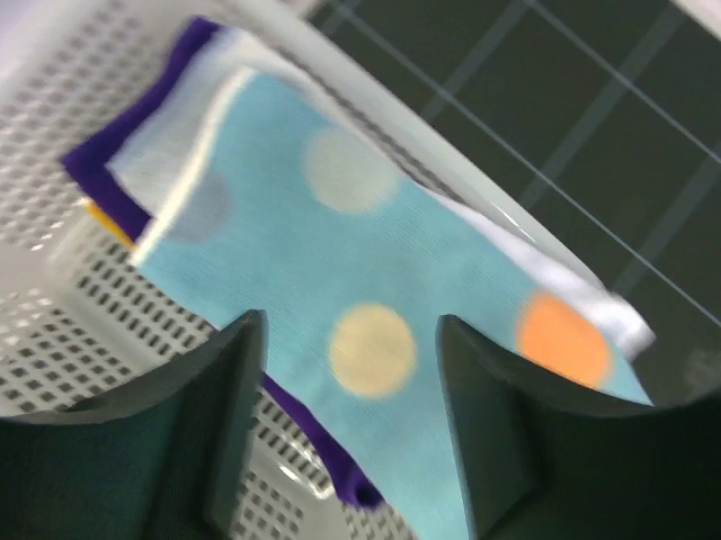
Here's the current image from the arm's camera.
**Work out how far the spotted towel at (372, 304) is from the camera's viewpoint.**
approx. 215 millimetres

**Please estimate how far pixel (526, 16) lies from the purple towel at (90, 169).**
approx. 345 millimetres

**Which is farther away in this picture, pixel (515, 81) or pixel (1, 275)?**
pixel (515, 81)

